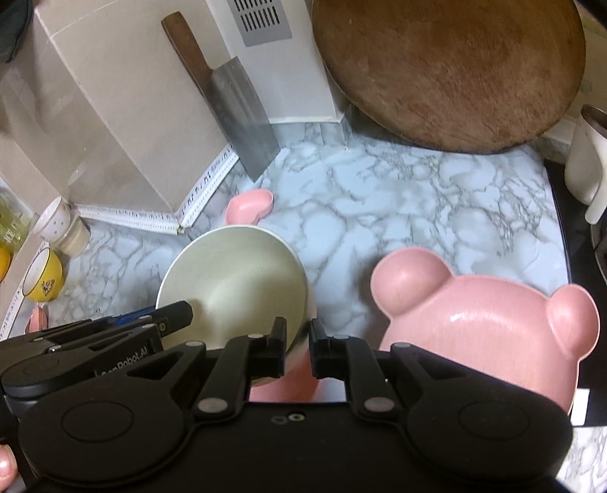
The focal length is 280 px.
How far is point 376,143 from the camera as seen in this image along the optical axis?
1.440 feet

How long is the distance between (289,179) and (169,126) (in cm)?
20.6

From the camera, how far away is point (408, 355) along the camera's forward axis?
81mm

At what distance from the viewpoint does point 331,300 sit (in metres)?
0.31

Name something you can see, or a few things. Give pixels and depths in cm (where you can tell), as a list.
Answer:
- yellow cup (42, 279)
- pink bear-shaped plate (486, 322): 21.3 cm

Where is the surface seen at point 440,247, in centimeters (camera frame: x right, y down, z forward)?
(17.1, -1.4, 30.6)

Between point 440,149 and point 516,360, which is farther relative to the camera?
point 440,149

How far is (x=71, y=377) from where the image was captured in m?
0.07

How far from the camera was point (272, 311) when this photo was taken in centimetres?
19.0

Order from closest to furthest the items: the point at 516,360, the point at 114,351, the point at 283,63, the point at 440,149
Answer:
1. the point at 114,351
2. the point at 516,360
3. the point at 283,63
4. the point at 440,149

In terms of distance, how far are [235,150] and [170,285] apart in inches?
11.55

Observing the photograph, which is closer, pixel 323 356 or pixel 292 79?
pixel 323 356

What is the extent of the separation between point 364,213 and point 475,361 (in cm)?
23.2

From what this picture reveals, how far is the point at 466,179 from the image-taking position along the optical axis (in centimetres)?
34.8

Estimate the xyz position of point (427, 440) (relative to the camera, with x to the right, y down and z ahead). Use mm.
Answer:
(26, 36, 43)

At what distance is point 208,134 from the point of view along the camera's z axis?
37.3 cm

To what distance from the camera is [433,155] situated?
1.282 feet

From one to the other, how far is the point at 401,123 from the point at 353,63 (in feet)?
0.39
